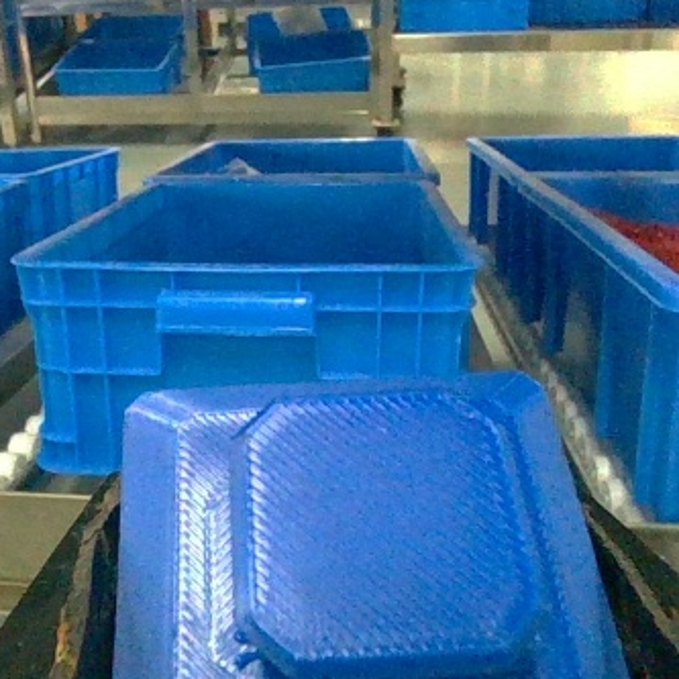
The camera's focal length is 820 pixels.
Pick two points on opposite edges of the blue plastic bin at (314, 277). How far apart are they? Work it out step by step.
Actual size ≈ 31.6 cm
Endpoints: (37, 354), (465, 236)
Size in pixels = √((465 - 37)² + (354 - 236)²) = 444 px
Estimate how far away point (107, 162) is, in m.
1.341
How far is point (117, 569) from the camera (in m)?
0.072
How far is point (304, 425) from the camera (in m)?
0.072
